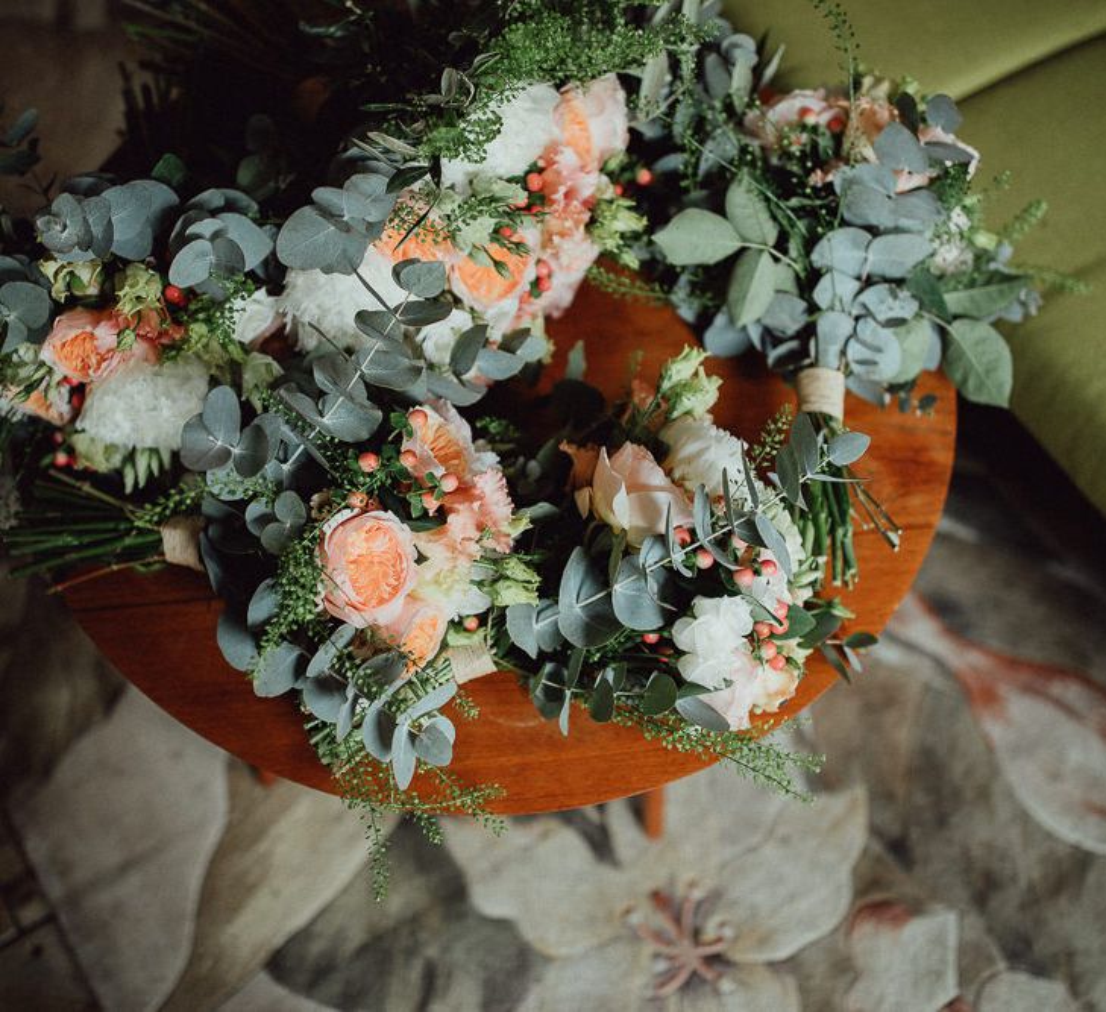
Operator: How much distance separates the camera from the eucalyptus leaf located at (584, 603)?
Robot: 984 millimetres.
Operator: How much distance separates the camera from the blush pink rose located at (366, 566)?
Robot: 931 millimetres.
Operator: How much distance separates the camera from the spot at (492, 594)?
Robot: 988 millimetres.
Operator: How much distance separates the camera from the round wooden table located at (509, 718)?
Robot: 1070 millimetres.
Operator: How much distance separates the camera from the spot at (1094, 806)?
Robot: 1389 millimetres.
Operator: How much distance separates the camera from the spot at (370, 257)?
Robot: 1010 millimetres.
